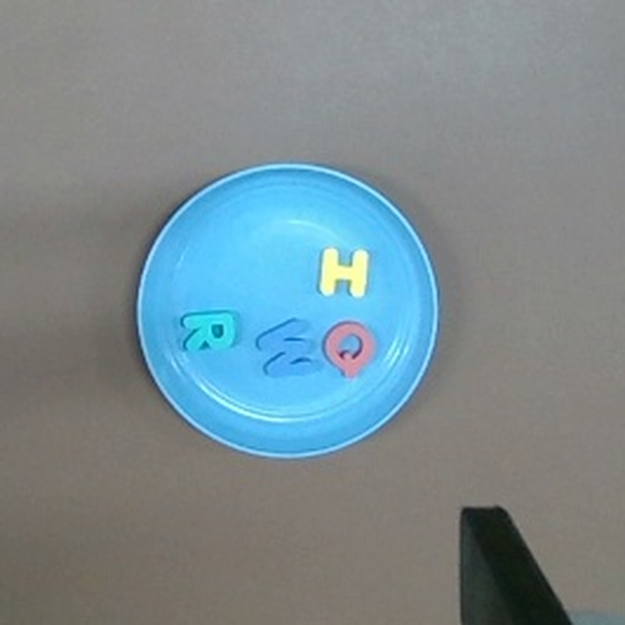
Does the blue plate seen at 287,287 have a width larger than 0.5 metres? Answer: No
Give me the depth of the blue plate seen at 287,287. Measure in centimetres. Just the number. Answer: 61.6
